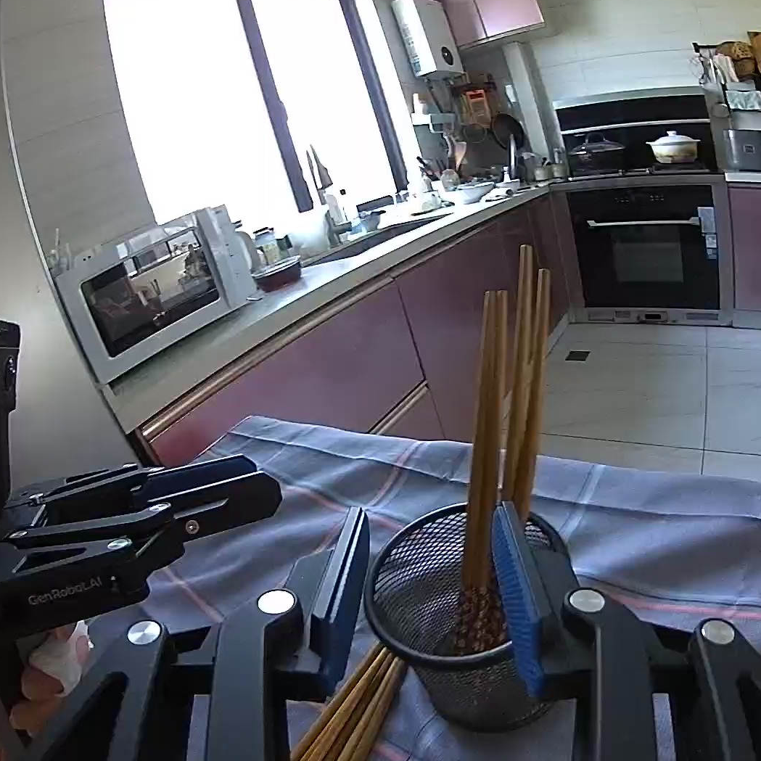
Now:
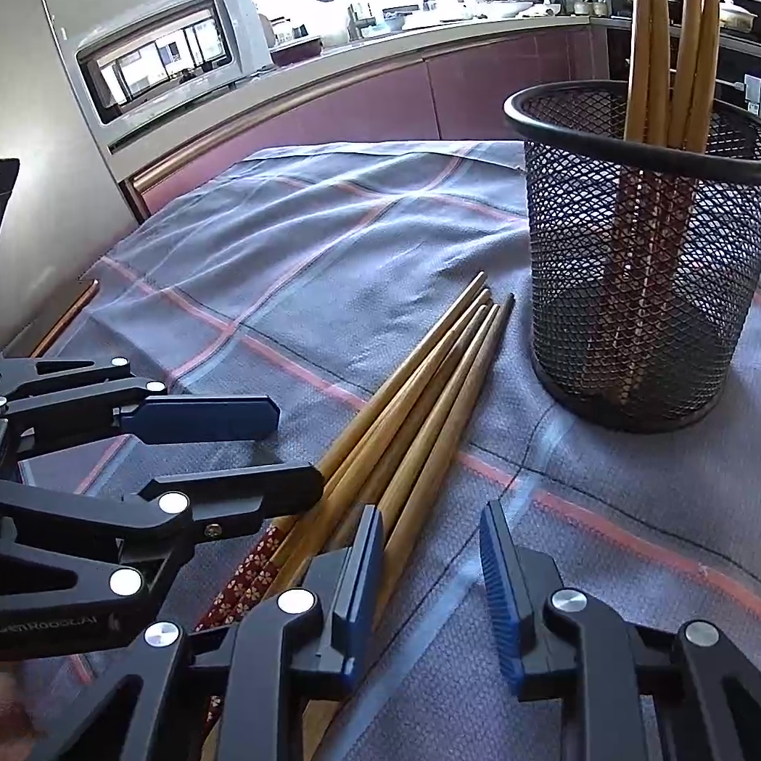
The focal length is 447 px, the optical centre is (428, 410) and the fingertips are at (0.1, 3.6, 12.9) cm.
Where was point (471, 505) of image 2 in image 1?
out of view
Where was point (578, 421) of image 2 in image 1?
[448, 726]
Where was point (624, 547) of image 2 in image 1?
out of view
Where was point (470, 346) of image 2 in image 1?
[386, 674]
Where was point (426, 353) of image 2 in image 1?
[359, 677]
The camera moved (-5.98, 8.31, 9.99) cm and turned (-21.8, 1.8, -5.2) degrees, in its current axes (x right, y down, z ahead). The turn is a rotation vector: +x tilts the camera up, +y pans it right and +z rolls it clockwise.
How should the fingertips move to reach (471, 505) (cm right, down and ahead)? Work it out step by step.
Match in image 1: out of view, so can't triangulate
Depth ≈ 13.7 cm
Right of the camera = (x − centre x) × depth ÷ focal length = (471 − 428) × 13.7 ÷ 447 = 1.3 cm
Down from the camera = (y − centre y) × depth ÷ focal length = (505 − 410) × 13.7 ÷ 447 = 2.9 cm
Offset = (right, down, depth) − fingertips = (1.3, 2.9, 13.7) − (0.1, 3.6, 12.9) = (1.2, -0.7, 0.8) cm
If I closed now, would that point be between the fingertips? maybe
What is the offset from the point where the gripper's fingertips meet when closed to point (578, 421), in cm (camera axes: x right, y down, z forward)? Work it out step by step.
Match in image 1: (448, 726)
Lens distortion: large, but it mostly cancels out here
With the camera's turn undone = (448, 726) rotated by (21.8, -1.8, 5.2) degrees = (415, 517)
Shift in x = 415 − 578 = -163 px
Pixels from centre = 415 − 428 = -13 px
Depth = (focal length × move right − pixels from centre × move ahead) ÷ shift = (447 × (-5.98) − (-13) × 9.99) ÷ (-163) = (-2673.06 − (-129.87)) ÷ (-163) = -2543.19 ÷ (-163) = 15.6 cm
Right of the camera ≈ 5.4 cm
Down from the camera ≈ 0.4 cm
Offset = (right, down, depth) − fingertips = (5.4, 0.4, 15.6) − (0.1, 3.6, 12.9) = (5.3, -3.2, 2.7) cm
If I closed now, would that point be between the fingertips? no
